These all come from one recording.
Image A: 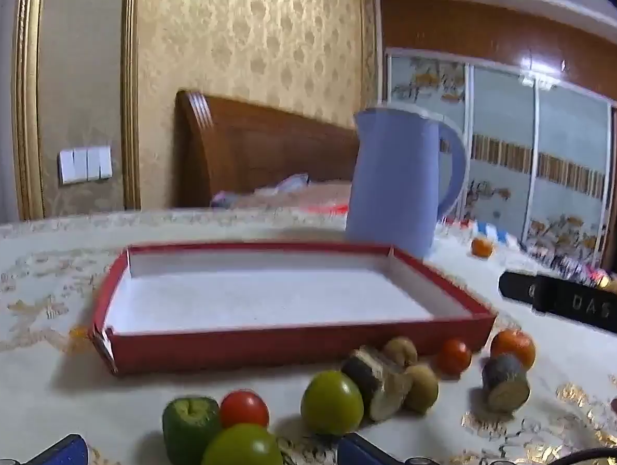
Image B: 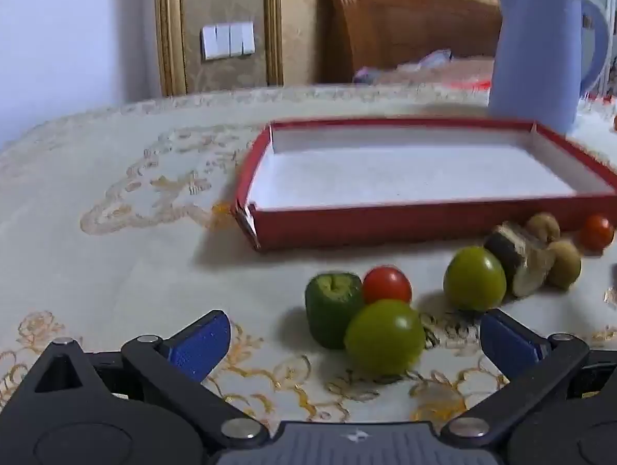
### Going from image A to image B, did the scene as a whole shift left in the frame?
no

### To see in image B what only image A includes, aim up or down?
up

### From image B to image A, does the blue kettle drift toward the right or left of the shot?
left

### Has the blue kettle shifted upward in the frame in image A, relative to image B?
no

